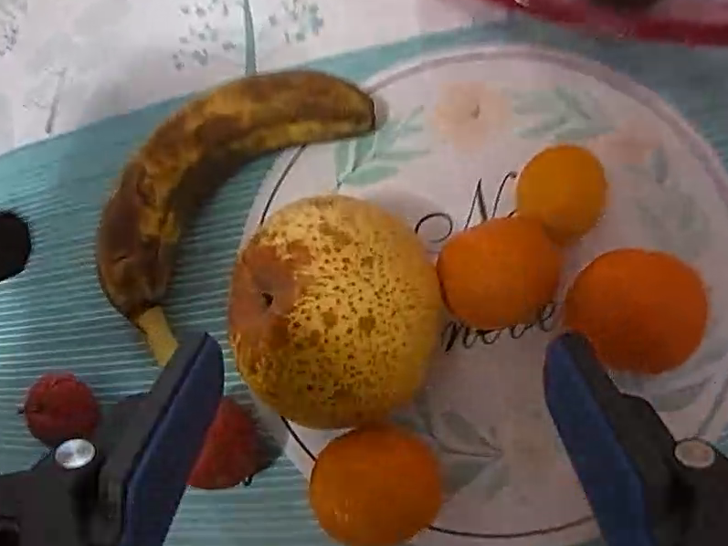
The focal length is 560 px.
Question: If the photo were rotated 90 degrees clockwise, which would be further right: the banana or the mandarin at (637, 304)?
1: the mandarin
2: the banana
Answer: 2: the banana

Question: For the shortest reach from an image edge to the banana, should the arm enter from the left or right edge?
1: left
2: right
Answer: 1: left

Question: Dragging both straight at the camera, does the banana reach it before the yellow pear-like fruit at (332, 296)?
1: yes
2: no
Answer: 2: no

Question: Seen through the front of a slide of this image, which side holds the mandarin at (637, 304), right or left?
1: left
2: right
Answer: 2: right

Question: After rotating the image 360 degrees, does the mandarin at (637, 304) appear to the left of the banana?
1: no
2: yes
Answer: 1: no

